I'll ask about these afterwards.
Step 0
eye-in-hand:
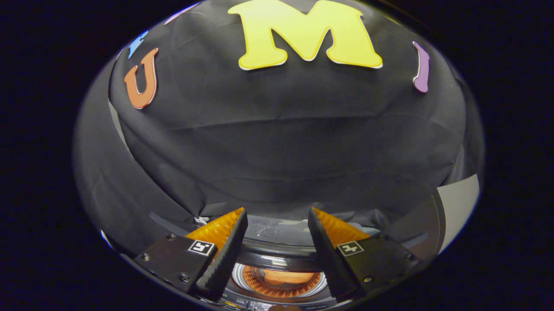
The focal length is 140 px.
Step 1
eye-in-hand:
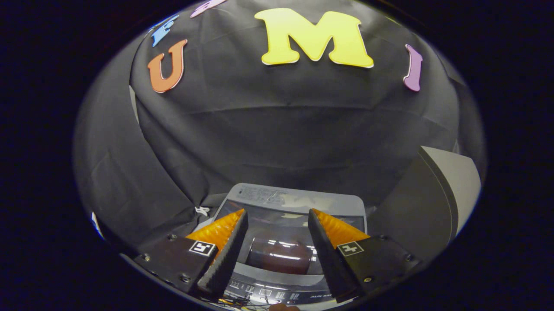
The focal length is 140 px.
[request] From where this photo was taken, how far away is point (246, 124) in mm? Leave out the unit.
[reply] 528
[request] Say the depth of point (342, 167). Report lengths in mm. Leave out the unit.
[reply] 622
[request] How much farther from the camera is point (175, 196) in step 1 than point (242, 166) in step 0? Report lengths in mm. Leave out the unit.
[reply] 191
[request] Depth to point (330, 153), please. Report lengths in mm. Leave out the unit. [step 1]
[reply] 577
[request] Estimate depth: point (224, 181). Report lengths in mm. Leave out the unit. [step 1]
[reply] 837
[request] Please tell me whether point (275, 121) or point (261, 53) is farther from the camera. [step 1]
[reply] point (275, 121)
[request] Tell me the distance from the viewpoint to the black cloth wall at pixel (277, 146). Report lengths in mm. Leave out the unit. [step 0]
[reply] 476
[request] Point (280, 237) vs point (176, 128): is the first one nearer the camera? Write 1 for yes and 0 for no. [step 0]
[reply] 1
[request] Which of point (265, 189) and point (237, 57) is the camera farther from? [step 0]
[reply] point (265, 189)
